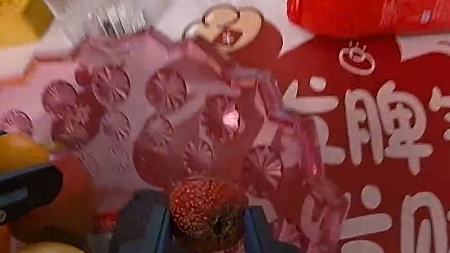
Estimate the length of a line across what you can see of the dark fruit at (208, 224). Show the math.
True size ~ 2.8 cm
Opposite edges: (208, 177), (208, 252)
Size in the image = 252 - 177 = 75 px
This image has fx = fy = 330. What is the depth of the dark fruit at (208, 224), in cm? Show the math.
Distance = focal length * true size / size in the image = 330 * 2.8 / 75 = 12.3 cm
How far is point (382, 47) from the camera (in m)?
0.268
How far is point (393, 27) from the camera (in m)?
0.254
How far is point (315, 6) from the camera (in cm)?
25.4
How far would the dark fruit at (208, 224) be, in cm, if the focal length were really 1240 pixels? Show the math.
Distance = focal length * true size / size in the image = 1240 * 2.8 / 75 = 46.3 cm
